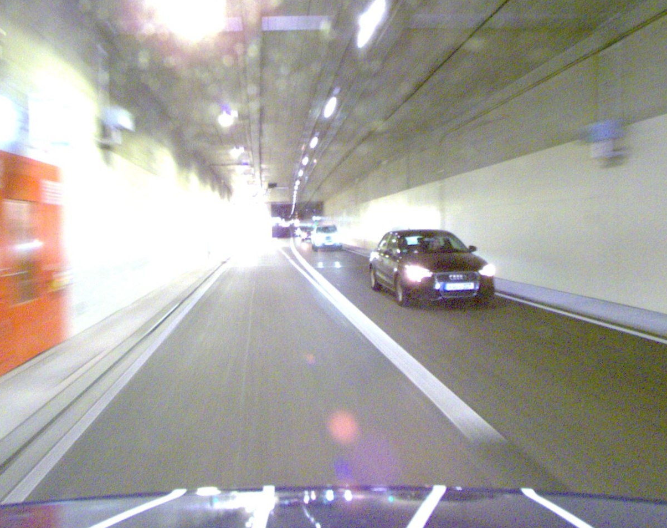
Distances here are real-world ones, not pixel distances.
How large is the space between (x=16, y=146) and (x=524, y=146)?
10667 mm

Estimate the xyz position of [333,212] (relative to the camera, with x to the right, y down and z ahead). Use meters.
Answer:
(-0.31, -5.97, 57.58)

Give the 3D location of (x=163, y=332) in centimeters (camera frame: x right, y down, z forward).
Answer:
(-289, 114, 822)

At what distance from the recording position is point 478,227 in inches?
597

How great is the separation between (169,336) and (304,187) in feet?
125

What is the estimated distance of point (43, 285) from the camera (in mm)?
5985

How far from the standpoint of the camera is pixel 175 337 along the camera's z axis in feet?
25.7

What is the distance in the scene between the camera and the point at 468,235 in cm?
1590

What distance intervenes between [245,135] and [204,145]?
2532mm

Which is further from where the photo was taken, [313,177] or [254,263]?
[313,177]

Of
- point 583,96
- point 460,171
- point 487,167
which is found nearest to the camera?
point 583,96

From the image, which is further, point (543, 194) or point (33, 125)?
point (543, 194)

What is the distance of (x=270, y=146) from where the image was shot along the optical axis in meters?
20.5

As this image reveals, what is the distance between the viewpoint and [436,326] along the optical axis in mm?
8325

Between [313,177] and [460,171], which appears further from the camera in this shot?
[313,177]

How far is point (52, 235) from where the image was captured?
20.5 feet

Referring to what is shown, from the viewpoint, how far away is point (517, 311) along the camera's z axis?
930 cm

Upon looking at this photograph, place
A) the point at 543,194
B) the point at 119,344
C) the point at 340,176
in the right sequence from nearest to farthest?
1. the point at 119,344
2. the point at 543,194
3. the point at 340,176

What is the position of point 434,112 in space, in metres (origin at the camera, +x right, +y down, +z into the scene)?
(2.94, -4.57, 15.43)

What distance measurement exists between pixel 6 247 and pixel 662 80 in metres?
9.30

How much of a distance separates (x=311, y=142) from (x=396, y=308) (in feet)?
38.7

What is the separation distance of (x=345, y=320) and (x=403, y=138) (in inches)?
508

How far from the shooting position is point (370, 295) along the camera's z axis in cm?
1187
